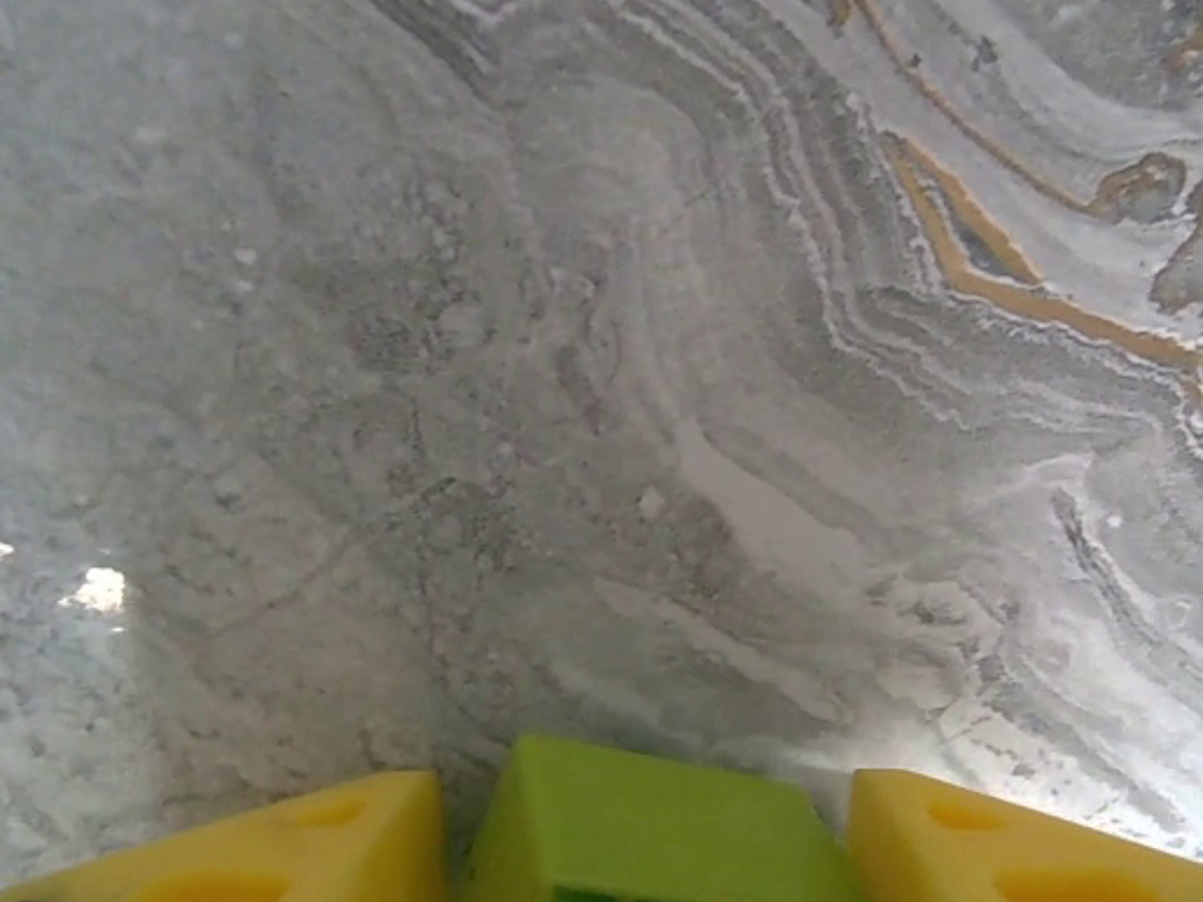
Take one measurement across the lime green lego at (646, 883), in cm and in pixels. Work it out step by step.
Physical size ~ 3.8 cm
Endpoints: (463, 883), (853, 883)
Size in the image = 853 - 463 = 390 px
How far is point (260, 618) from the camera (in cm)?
8.2
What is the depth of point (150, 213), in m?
0.070
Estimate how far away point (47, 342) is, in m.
0.071
